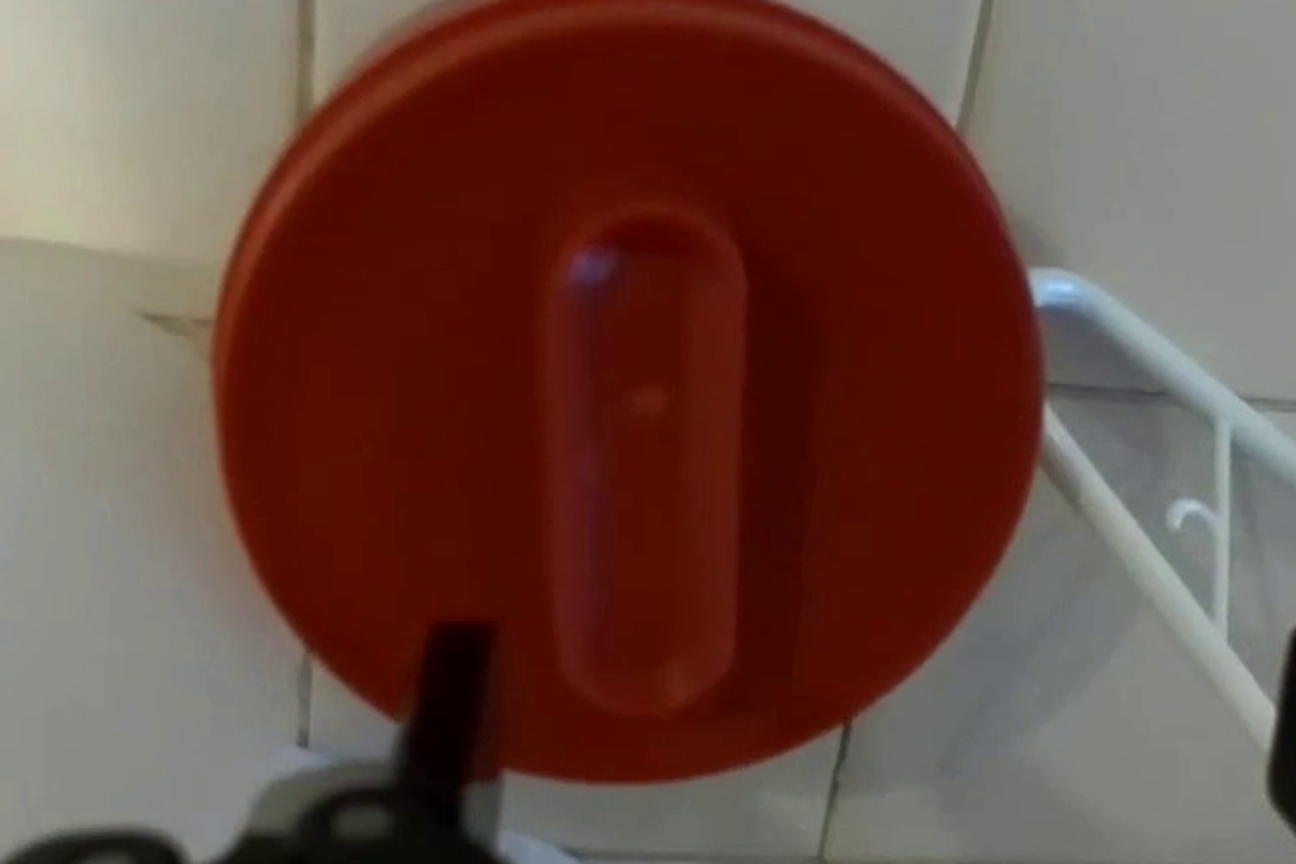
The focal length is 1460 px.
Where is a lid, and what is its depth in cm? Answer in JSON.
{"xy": [630, 353], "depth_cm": 19.1}
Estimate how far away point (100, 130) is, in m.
0.243
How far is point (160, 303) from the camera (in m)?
0.251
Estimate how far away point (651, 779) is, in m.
0.233
